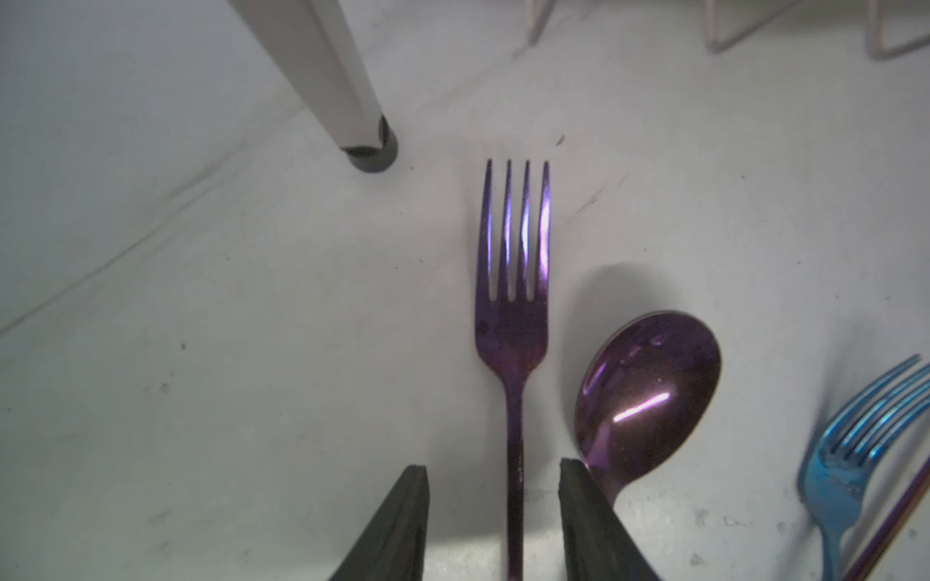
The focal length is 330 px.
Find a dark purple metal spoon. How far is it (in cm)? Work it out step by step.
Location: (654, 372)
Edges: (579, 447), (713, 336)
Size in pixels = √((713 − 579)² + (447 − 336)²) = 174 px
True size ≈ 4.9 cm
Depth = focal length × true size / size in pixels = 330 × 4.9 / 174 = 9.3 cm
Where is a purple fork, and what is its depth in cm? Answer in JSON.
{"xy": [511, 319], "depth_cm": 10.1}
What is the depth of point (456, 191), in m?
0.10
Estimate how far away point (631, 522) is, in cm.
10.5
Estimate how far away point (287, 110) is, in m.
0.10
